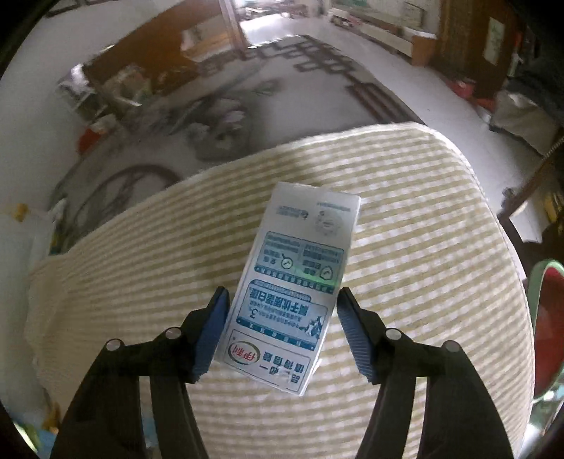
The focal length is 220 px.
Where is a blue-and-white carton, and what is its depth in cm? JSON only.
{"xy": [284, 298], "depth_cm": 10.0}
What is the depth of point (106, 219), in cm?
21.7
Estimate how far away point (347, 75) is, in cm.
21.6
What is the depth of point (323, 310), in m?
0.094
